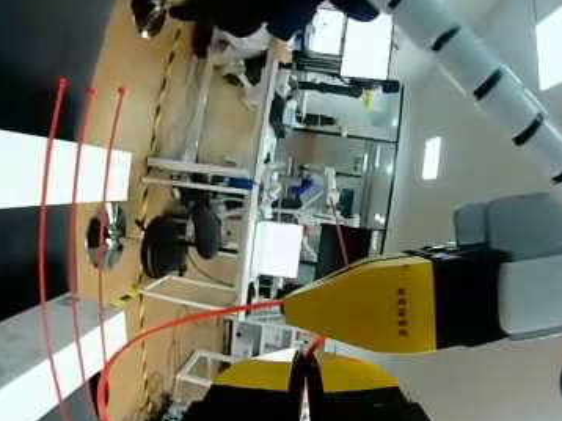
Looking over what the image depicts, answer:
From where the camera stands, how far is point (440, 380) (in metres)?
2.84

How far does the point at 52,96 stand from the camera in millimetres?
337

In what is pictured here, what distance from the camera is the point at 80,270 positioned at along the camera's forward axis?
1437mm

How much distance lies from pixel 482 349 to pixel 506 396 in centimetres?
57.7

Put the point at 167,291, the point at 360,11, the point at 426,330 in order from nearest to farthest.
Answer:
the point at 426,330
the point at 360,11
the point at 167,291

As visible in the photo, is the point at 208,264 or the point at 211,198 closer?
the point at 211,198

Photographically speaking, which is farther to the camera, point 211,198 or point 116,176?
point 211,198

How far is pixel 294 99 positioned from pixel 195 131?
2.615 feet

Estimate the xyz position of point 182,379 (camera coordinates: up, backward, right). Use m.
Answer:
(-1.555, -2.696, -0.933)

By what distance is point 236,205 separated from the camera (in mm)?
3147

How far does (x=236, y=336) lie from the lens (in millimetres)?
4508

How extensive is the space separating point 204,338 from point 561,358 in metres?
3.47

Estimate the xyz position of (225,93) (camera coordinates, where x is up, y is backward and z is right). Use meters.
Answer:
(1.185, -3.201, -0.580)

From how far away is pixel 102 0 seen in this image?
14.40 inches

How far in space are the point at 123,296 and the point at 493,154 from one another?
127.51 inches

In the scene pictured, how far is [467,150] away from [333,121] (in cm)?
237.2

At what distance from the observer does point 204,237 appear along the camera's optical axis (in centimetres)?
173.4

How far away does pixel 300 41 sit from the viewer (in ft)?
7.06

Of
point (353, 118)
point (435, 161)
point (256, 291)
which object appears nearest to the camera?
point (256, 291)

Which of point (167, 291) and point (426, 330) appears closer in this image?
point (426, 330)

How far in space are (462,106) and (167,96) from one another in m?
3.31

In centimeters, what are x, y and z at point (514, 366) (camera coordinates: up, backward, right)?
(-111.4, -170.6, 161.1)

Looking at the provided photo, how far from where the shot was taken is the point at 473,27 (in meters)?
2.97
